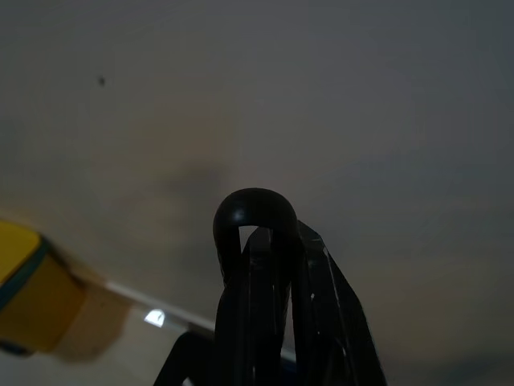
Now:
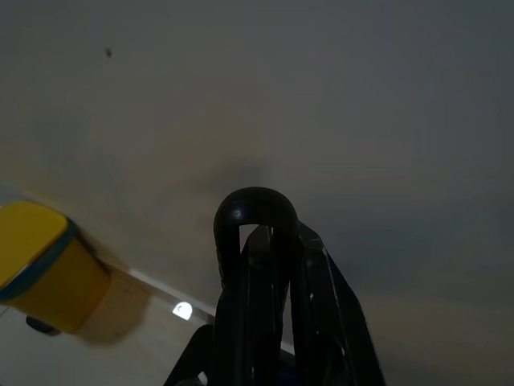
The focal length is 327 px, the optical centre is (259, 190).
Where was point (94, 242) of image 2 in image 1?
[67, 257]
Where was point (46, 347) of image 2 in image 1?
[18, 370]
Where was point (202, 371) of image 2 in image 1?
[187, 378]
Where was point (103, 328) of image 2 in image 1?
[80, 344]
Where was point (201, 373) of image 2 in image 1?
[186, 380]
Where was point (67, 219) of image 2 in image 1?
[40, 235]
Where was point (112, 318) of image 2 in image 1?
[89, 333]
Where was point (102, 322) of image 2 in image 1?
[78, 339]
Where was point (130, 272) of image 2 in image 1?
[106, 285]
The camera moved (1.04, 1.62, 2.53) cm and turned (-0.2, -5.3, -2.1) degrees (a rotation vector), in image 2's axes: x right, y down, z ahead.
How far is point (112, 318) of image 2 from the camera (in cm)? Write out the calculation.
In image 1: (89, 333)
Lens distortion: small
Without the rotation = (89, 333) rotated by (0.2, 5.3, 2.1) degrees = (121, 320)
Disparity in x = 121 - 112 = 9 px, too small to triangulate
Estimated depth: about 83.5 cm
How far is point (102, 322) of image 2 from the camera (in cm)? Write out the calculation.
In image 1: (78, 339)
Lens distortion: small
Without the rotation = (78, 339) rotated by (0.2, 5.3, 2.1) degrees = (111, 325)
Disparity in x = 111 - 102 = 9 px, too small to triangulate
Estimated depth: about 83.0 cm
